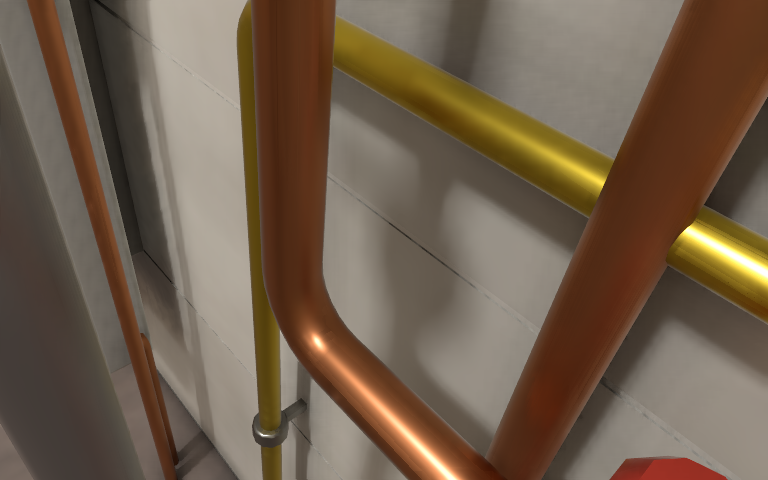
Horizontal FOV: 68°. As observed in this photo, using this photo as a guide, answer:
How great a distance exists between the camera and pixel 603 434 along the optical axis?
25.0 cm

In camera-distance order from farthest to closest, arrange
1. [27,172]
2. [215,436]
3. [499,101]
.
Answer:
[215,436] → [499,101] → [27,172]

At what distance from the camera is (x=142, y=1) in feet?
1.383

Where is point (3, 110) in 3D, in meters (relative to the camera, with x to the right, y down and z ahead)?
(-0.076, -0.026, 0.114)

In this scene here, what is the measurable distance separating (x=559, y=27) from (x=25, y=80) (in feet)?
1.306

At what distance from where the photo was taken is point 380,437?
0.667 ft

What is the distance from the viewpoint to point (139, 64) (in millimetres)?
473

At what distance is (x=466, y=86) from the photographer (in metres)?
0.185

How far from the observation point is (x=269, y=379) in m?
0.422

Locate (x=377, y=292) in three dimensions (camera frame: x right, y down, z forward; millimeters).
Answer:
(-4, 31, 340)

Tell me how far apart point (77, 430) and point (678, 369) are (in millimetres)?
203

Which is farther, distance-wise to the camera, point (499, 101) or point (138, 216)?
point (138, 216)

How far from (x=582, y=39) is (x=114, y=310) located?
0.554m

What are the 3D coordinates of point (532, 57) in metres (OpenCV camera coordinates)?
(0.053, -0.065, 0.203)

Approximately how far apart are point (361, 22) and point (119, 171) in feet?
1.455

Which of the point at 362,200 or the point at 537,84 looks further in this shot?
the point at 362,200

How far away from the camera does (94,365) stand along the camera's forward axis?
0.548 ft

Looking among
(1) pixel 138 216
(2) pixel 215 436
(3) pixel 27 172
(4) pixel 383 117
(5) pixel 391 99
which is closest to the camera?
(3) pixel 27 172

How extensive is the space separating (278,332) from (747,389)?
283 mm

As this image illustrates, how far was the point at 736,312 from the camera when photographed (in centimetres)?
18.5

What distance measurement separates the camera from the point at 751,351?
0.611 ft

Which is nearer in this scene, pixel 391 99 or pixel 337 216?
pixel 391 99

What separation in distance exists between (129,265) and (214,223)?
0.492 feet
